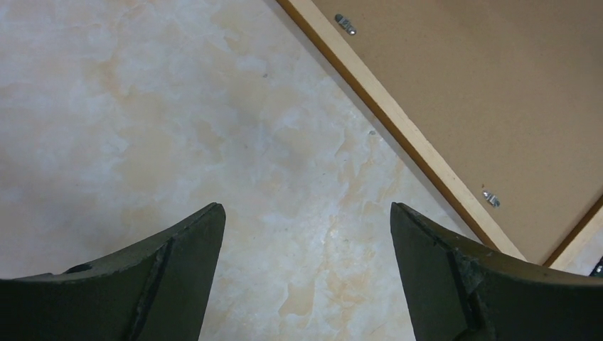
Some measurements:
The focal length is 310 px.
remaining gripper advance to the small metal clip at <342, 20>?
Around 19.4 centimetres
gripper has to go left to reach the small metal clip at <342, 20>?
No
